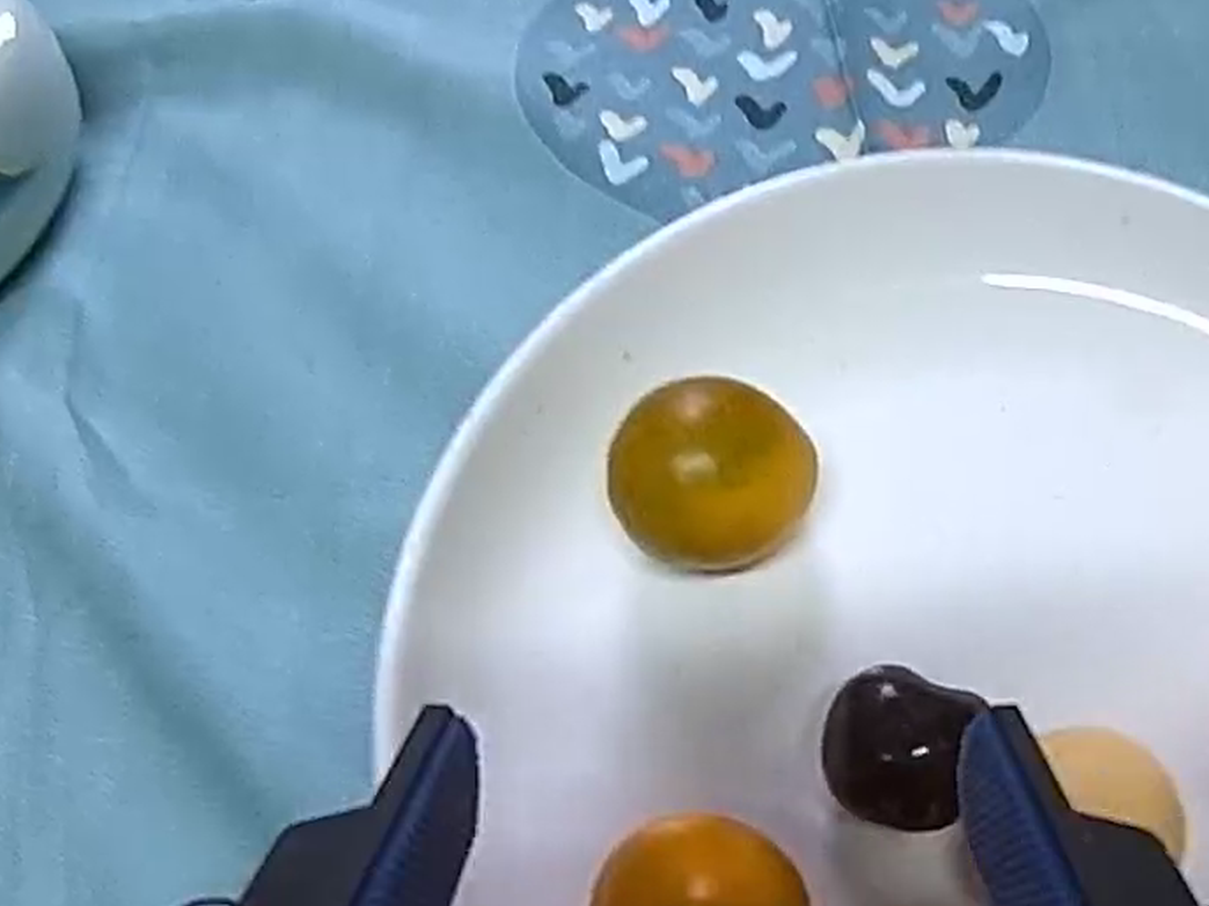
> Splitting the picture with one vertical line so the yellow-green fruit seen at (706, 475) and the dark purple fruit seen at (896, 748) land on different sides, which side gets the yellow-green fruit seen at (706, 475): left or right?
left
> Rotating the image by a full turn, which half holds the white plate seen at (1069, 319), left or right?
right
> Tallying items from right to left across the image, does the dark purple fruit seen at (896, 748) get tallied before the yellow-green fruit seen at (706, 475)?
yes
